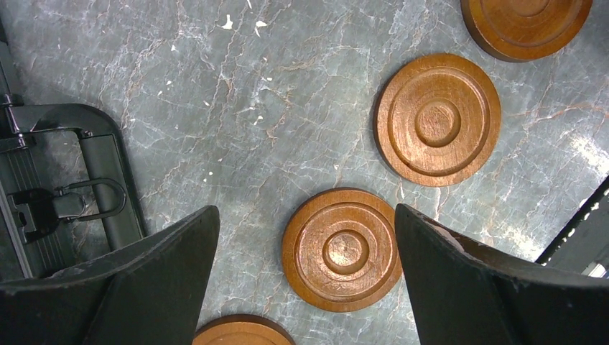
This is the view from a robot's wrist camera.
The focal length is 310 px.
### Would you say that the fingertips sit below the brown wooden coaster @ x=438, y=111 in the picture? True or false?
true

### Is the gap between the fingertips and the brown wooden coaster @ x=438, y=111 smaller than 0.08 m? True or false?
false

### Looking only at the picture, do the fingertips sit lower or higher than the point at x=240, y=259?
higher

